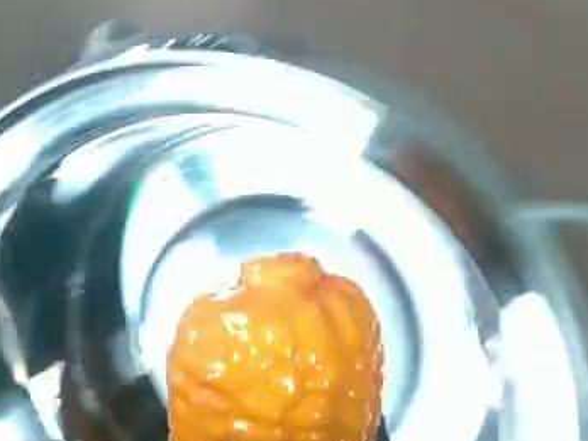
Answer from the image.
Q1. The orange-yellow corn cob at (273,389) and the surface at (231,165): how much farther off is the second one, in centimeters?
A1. 11.0 cm

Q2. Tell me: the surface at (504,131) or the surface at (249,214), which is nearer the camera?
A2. the surface at (249,214)

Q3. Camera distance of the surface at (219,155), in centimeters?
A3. 21.9 cm

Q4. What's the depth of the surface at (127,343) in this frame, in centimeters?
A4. 25.9 cm

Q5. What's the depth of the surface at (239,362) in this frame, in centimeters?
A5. 11.3 cm

